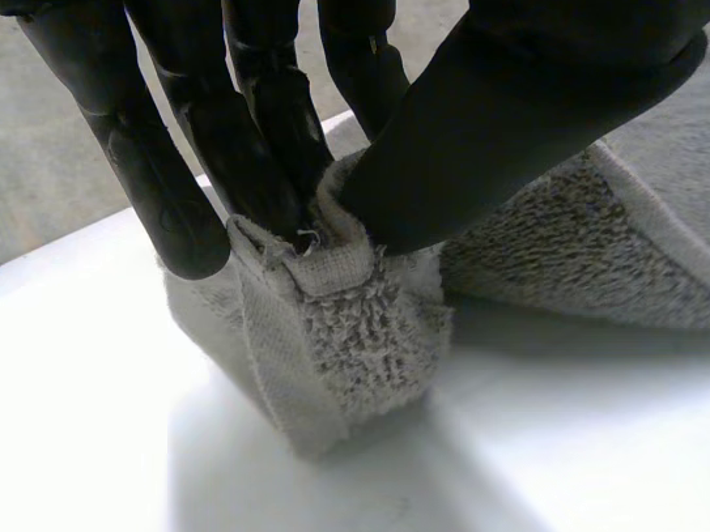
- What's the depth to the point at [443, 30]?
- About 69.5cm from the camera.
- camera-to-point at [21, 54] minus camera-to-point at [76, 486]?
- by 33.4cm
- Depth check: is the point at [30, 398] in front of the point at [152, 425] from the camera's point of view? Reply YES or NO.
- NO
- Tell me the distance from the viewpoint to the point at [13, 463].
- I'd say 23.0cm.
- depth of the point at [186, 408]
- Maybe 22.2cm.
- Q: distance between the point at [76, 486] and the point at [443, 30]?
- Straight line: 68.0cm.
